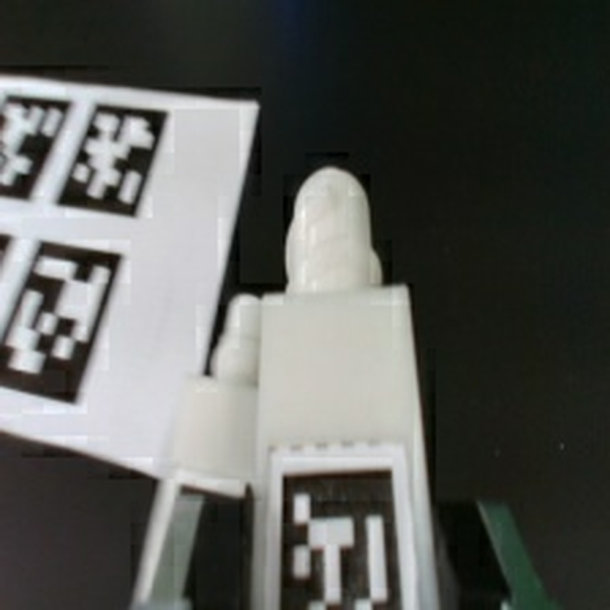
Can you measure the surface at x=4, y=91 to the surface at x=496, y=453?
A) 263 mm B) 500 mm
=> A
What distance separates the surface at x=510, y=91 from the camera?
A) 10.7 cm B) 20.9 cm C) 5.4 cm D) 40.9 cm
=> B
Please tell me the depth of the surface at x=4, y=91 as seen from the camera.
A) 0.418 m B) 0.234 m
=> B
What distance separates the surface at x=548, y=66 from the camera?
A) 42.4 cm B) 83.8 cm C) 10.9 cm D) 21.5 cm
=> D
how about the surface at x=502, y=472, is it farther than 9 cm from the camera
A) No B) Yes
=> B
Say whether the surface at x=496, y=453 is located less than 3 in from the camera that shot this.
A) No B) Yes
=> A
